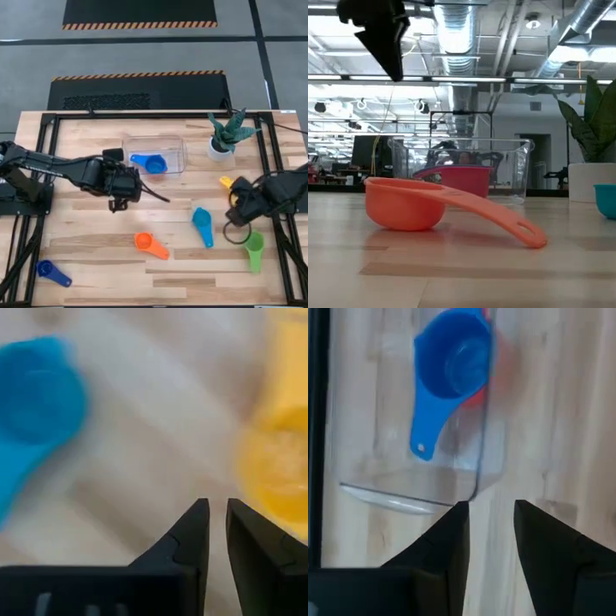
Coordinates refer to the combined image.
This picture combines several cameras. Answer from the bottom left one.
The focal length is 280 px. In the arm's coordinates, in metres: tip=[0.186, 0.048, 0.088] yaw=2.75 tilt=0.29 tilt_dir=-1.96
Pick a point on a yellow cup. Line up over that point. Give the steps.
Yellow cup: at (305, 471)
Where the gripper would land: (206, 477)
Gap right in the picture ≈ 0.078 m
Gap up in the picture ≈ 0.005 m
Picture right, in the arm's axes = (cos(yaw), sin(yaw)) = (cos(2.75), sin(2.75)) = (-0.924, 0.382)
Picture up, in the arm's axes = (-sin(yaw), cos(yaw)) = (-0.382, -0.924)
Move = gap right * picture right + gap up * picture up = 0.078 * (-0.924, 0.382) + 0.005 * (-0.382, -0.924) = (-0.074, 0.025) m
Target = tip + move = (0.186, 0.048) + (-0.074, 0.025) = (0.112, 0.073) m
Distance to move = sqrt((-0.074)^2 + 0.025^2) = 0.078 m
Lined up before the move (within 0.02 m)? 0.078 >= 0.02, so no
